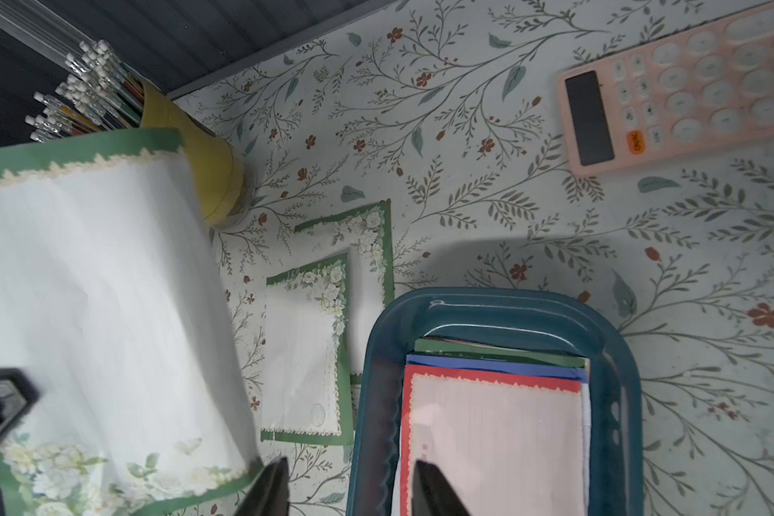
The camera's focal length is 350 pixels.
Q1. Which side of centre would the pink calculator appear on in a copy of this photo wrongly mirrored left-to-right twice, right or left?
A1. right

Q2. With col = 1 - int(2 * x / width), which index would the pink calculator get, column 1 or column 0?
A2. column 0

